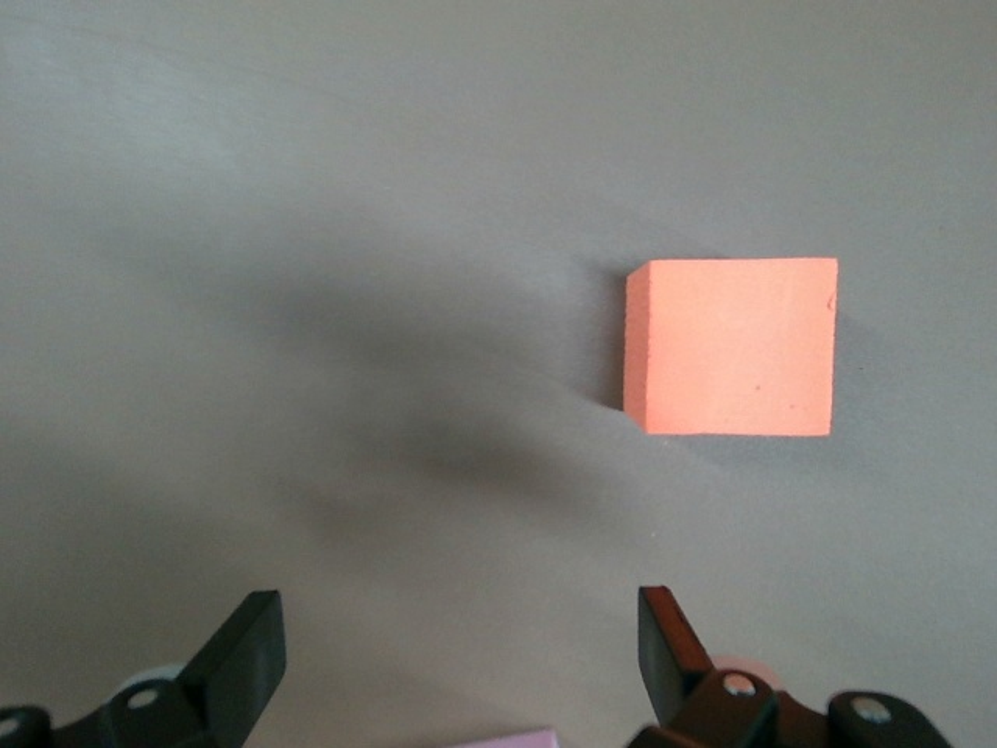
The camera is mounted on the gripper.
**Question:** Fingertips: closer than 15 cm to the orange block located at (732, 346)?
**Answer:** yes

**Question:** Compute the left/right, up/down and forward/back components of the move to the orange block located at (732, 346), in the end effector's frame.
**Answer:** right 8.9 cm / up 6.5 cm / forward 4.6 cm

